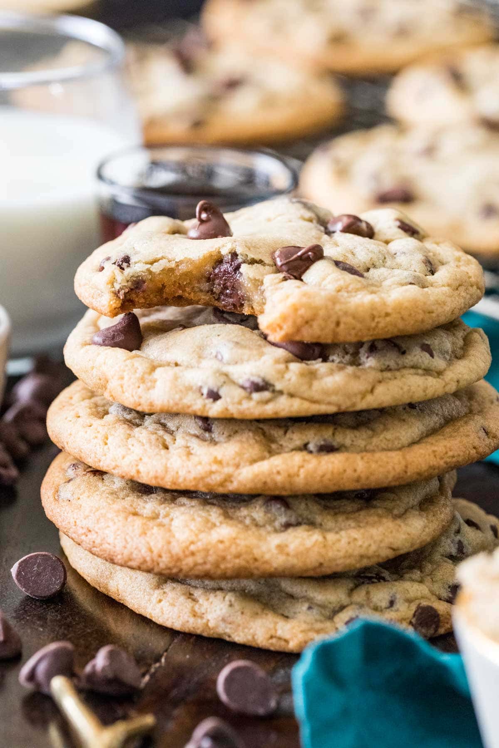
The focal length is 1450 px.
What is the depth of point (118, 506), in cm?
27.3
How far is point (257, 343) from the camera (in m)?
0.271
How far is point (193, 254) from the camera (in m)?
0.274
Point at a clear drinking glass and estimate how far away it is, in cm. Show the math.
Position in the image: (187, 182)
Edge pixels: (99, 192), (297, 167)
Size in pixels = sqrt((297 - 99)^2 + (192 - 167)^2) = 200 px
Physical size ≈ 5.5 cm
Distance = focal length * physical size / size in pixels = 1450 * 5.5 / 200 = 39.9 cm
